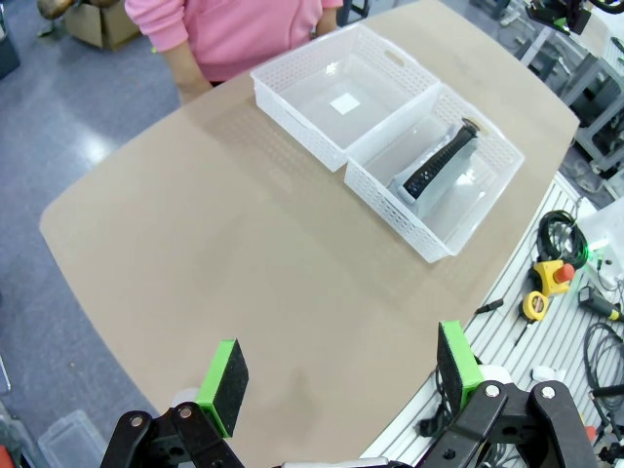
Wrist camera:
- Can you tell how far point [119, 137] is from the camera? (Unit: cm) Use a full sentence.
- The range from the camera to point [119, 137] is 155.9 centimetres.
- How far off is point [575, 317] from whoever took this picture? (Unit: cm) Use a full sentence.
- In camera coordinates, point [575, 317] has a depth of 70.2 centimetres.
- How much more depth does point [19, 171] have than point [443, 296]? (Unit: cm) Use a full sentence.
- From the viewpoint, point [19, 171] is farther than point [443, 296] by approximately 87.9 centimetres.
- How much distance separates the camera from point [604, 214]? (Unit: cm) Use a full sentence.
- Seen from the camera, point [604, 214] lies at a depth of 70.9 centimetres.
